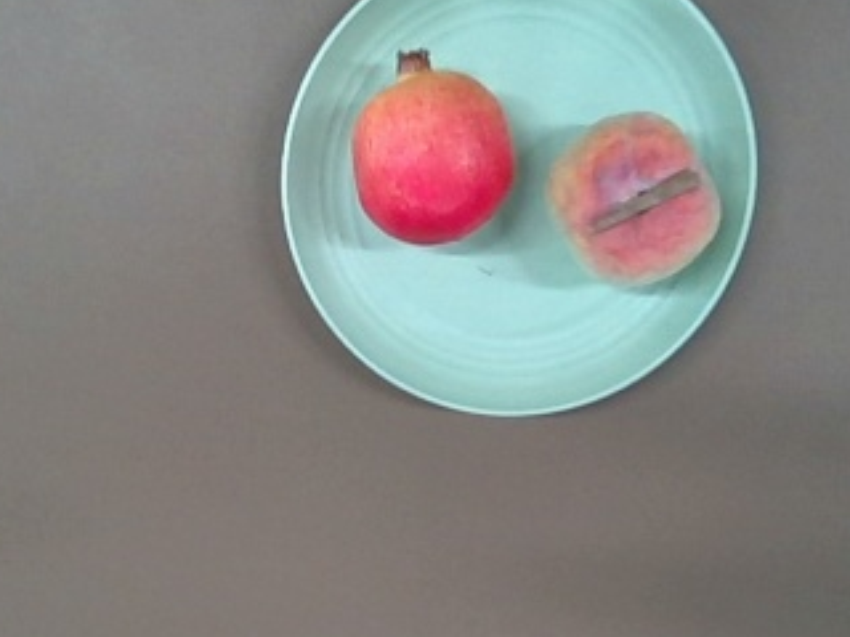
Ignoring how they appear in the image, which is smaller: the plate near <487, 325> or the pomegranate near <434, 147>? The pomegranate
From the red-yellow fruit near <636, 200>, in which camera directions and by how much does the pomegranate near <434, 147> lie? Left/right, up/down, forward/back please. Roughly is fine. 9 cm to the left; 2 cm up; 0 cm back
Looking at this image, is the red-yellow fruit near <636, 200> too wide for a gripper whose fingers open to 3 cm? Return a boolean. True
